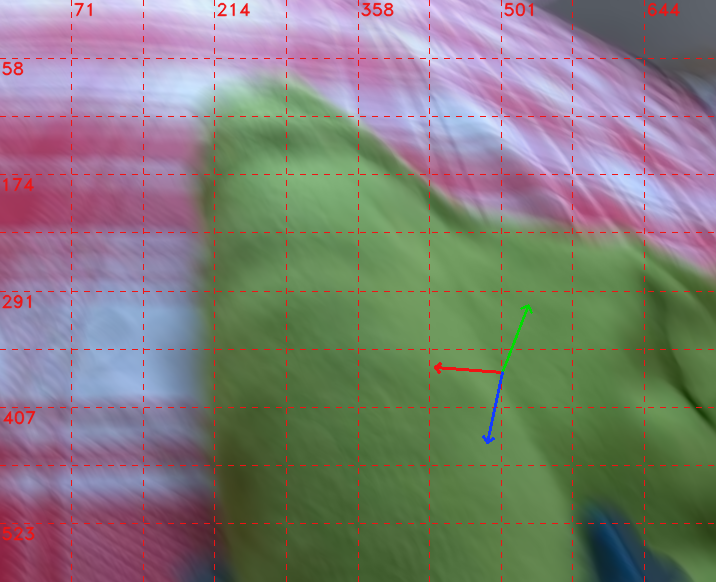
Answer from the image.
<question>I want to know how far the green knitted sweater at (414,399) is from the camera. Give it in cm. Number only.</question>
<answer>8.4</answer>
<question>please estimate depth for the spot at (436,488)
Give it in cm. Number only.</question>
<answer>7.3</answer>
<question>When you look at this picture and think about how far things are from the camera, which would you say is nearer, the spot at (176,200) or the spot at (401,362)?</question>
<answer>spot at (401,362)</answer>
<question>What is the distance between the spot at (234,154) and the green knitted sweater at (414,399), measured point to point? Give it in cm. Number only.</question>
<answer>9.7</answer>
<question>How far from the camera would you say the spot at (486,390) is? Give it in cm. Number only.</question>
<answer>9.6</answer>
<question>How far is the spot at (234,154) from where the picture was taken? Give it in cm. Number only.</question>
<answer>14.6</answer>
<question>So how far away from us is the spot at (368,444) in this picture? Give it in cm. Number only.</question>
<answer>7.7</answer>
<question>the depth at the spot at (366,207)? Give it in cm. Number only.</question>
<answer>12.9</answer>
